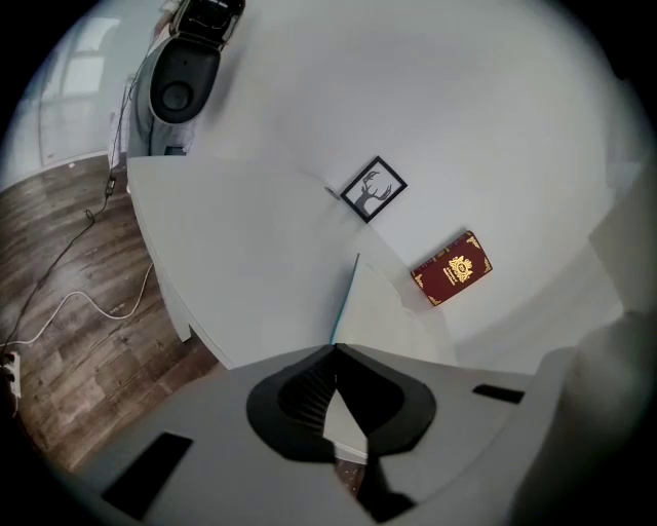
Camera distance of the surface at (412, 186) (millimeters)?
Estimated at 473 millimeters.
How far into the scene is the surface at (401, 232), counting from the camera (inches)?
Maybe 21.5 inches.
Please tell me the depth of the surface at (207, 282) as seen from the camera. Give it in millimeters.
Close to 130 millimeters.
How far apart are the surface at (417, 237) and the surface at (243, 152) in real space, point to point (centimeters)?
About 91.7 centimeters apart.
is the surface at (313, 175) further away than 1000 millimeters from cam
No
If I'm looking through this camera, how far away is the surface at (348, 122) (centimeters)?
45.2 centimeters, roughly.
